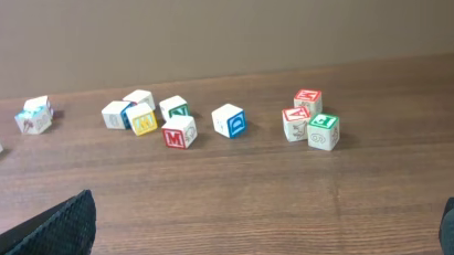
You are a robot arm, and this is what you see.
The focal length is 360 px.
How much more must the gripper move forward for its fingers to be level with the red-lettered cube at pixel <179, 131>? 0.304 m.
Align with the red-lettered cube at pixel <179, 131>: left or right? Left.
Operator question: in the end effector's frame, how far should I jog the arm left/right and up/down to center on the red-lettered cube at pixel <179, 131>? Left 0.111 m, then down 0.167 m.
